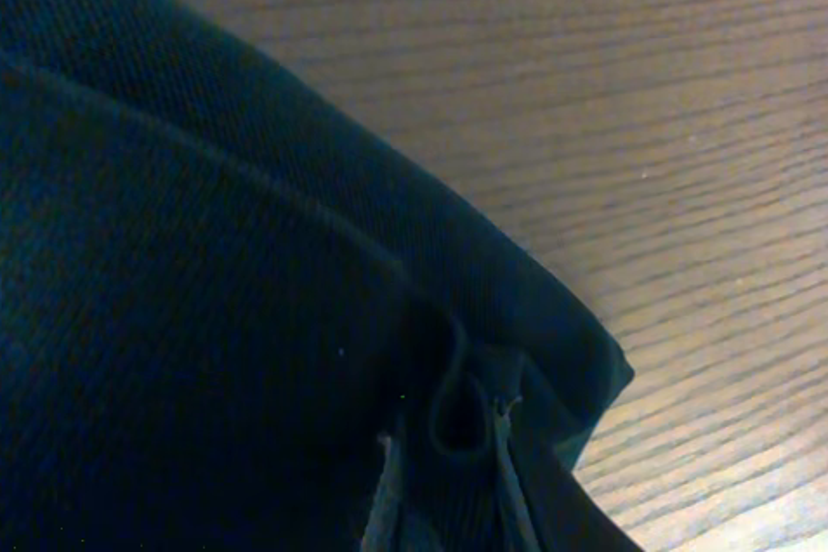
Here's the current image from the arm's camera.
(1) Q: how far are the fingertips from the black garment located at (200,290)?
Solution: 4.8 centimeters.
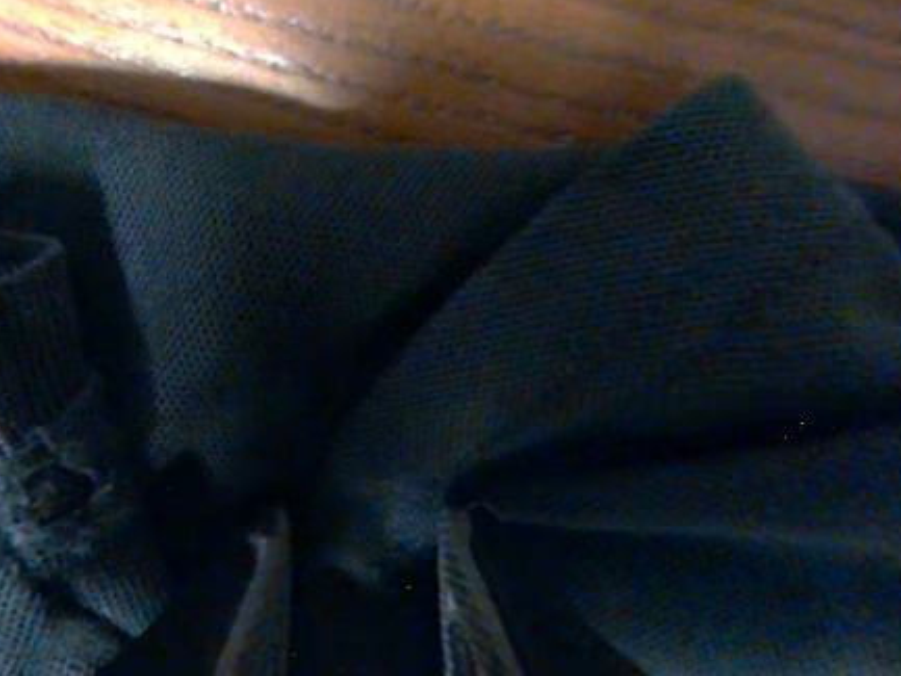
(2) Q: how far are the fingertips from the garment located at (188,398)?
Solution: 3.4 centimeters.
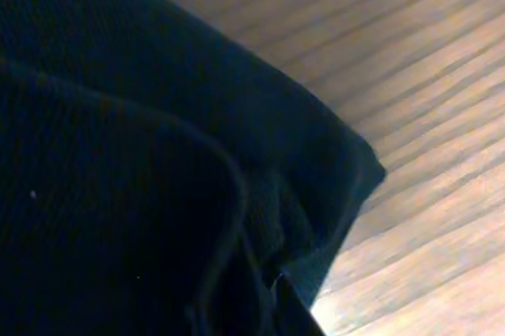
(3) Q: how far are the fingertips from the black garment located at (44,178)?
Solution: 4.2 centimeters.
